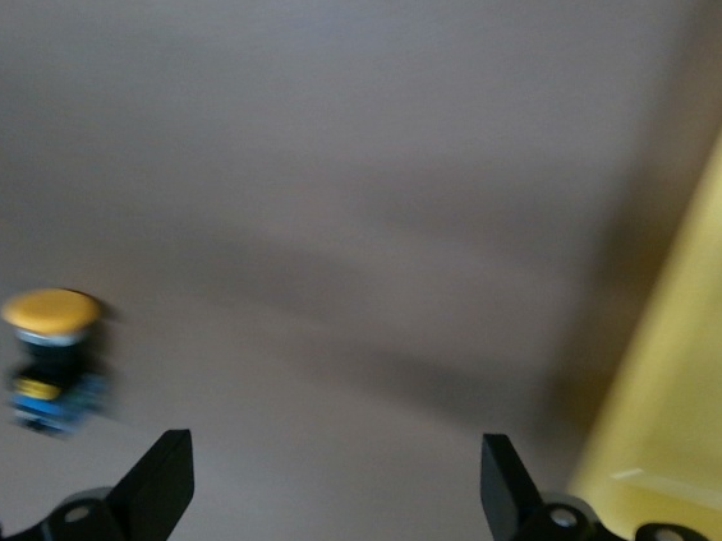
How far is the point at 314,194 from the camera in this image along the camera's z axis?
0.233 meters

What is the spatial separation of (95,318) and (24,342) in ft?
0.116

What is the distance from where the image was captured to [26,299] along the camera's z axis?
27.2 centimetres

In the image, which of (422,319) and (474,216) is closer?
(474,216)

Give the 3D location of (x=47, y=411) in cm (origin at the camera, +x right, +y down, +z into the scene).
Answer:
(-17.2, 7.8, 27.6)

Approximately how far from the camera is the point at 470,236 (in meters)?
0.224

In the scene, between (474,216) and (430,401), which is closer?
(474,216)

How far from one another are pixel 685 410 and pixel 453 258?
5.18 inches

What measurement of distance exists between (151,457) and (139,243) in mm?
158

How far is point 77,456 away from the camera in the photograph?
1.073 ft

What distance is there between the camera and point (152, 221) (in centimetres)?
25.7

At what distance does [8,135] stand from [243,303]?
0.150 metres

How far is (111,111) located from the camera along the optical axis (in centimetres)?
24.2

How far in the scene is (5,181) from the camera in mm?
269

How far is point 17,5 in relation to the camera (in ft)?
0.770

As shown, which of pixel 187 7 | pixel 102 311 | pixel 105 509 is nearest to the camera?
pixel 105 509

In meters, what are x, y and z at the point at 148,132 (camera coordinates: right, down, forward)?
(-0.103, -0.067, 0.241)

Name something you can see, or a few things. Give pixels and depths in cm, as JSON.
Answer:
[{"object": "yellow tray", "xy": [704, 340], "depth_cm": 21.5}]
